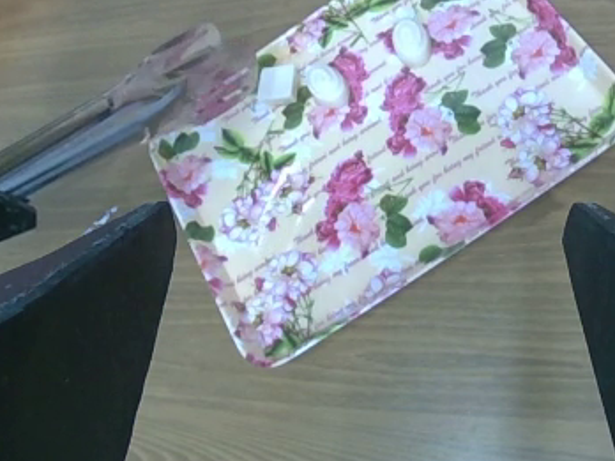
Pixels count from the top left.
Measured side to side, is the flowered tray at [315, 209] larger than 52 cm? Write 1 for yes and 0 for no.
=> 0
